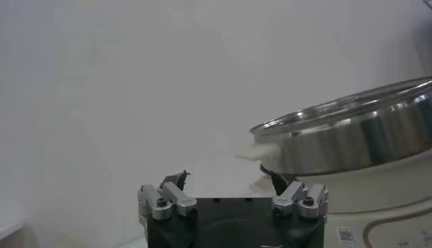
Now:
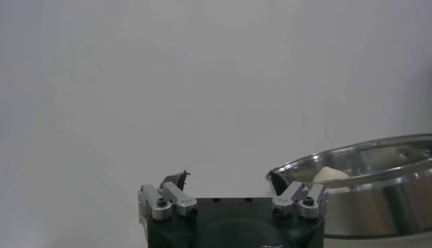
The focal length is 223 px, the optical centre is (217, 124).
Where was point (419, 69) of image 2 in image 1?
[398, 32]
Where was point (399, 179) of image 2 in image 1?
[379, 112]
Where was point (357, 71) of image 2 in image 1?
[340, 34]
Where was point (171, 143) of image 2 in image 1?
[155, 109]
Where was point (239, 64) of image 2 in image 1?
[222, 26]
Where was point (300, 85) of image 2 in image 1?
[284, 49]
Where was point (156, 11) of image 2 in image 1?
out of view
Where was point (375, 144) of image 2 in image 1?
[356, 97]
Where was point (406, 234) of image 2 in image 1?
[382, 163]
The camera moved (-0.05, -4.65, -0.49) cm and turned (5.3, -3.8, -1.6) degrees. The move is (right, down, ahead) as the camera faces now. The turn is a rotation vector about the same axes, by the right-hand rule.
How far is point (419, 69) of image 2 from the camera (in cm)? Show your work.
In image 1: (398, 32)
Lens distortion: small
Without the rotation = (398, 32) rotated by (-5.3, 3.8, 1.6) degrees = (420, 56)
Parallax in y = 56 - 69 = -13 px
Pixels from centre = 56 - 124 = -68 px
Depth = (focal length * move down - pixels from centre * move ahead) / parallax = (223 * (-4.65) - (-68) * (-0.49)) / (-13) = (-1036.95 - 33.32) / (-13) = -1070.27 / (-13) = 82.3 cm
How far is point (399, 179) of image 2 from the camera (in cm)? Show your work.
In image 1: (379, 112)
Lens distortion: small
Without the rotation = (379, 112) rotated by (-5.3, 3.8, 1.6) degrees = (403, 138)
Parallax in y = 138 - 179 = -41 px
Pixels from centre = 138 - 124 = 14 px
Depth = (focal length * move down - pixels from centre * move ahead) / parallax = (223 * (-4.65) - 14 * (-0.49)) / (-41) = (-1036.95 - (-6.86)) / (-41) = -1030.09 / (-41) = 25.1 cm
